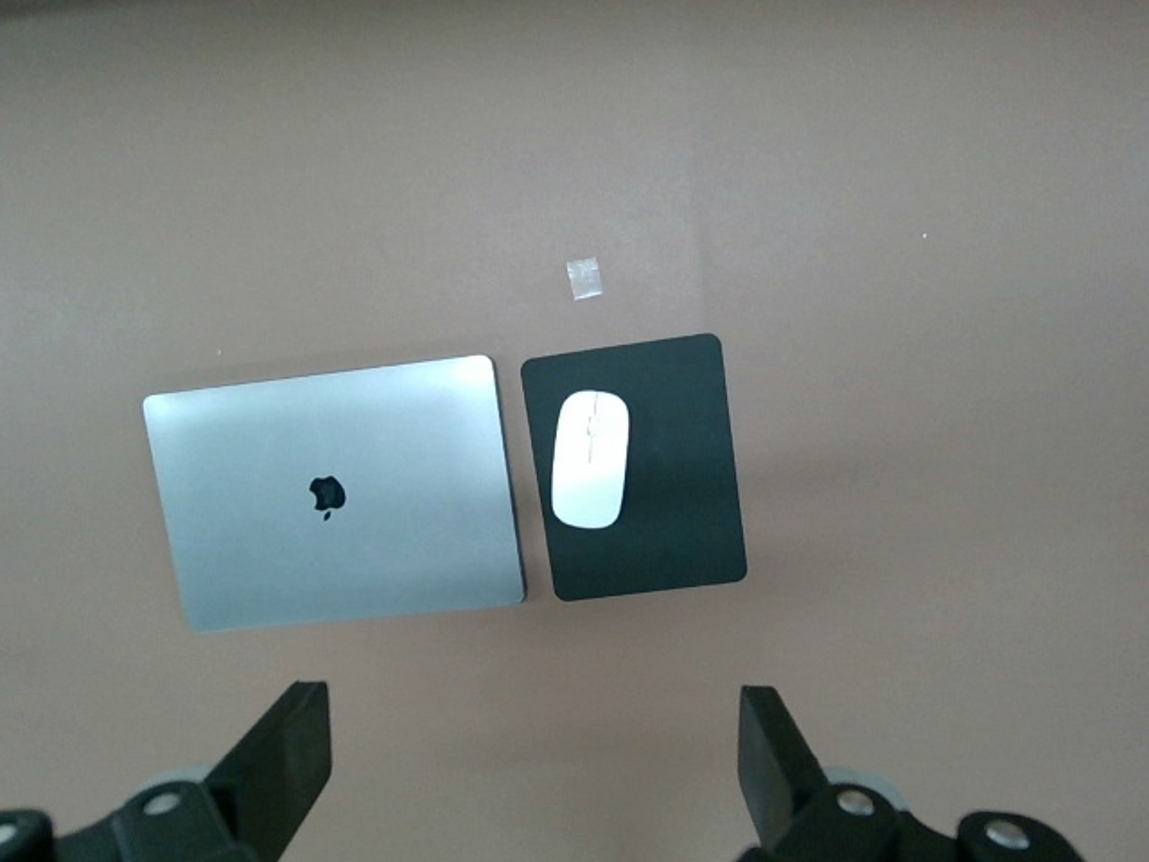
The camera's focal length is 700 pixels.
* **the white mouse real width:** 2.2 in
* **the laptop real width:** 8.3 in
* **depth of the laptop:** 23.1 in
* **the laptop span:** 12.0 in
